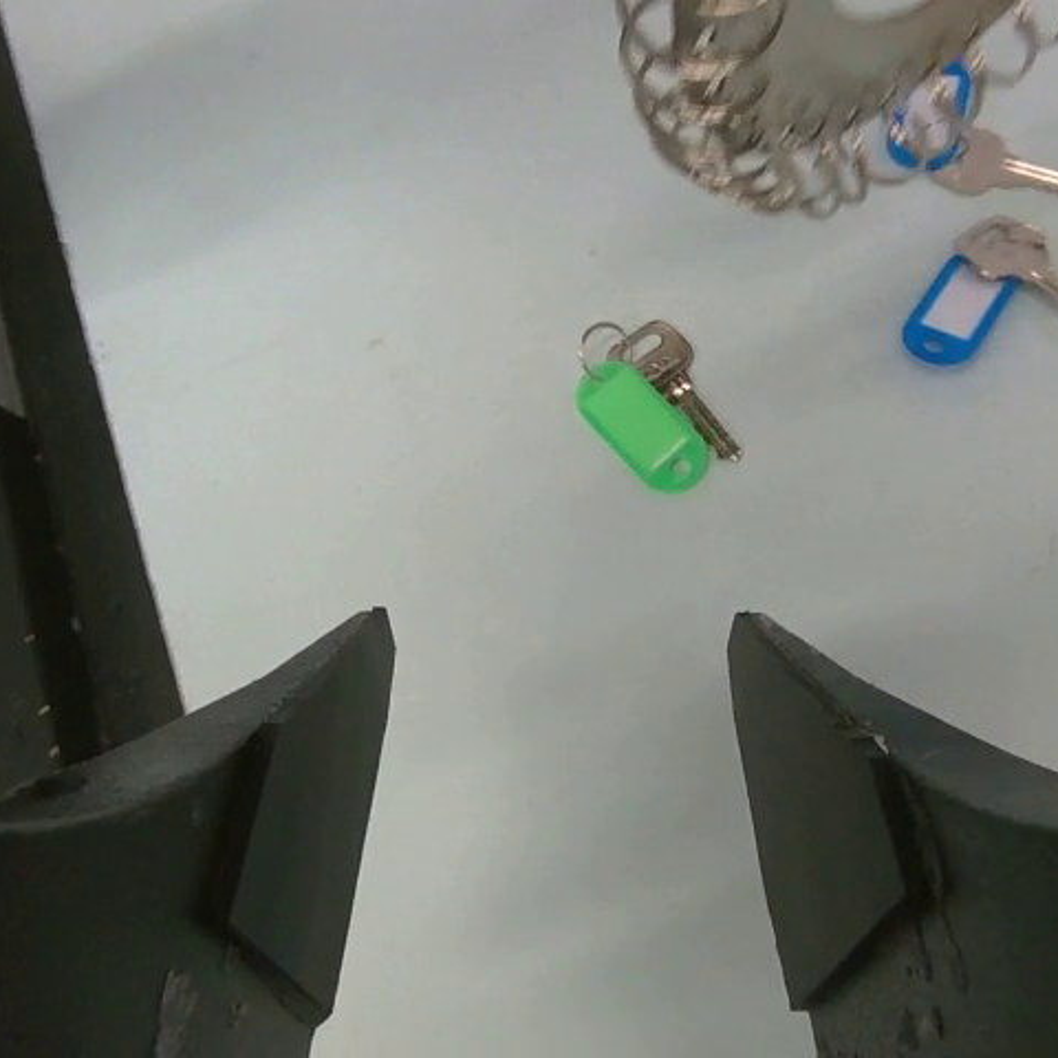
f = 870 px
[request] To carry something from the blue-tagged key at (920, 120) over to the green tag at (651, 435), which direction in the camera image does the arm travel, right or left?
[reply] left
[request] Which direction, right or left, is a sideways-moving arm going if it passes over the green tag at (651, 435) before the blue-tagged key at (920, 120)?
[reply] right
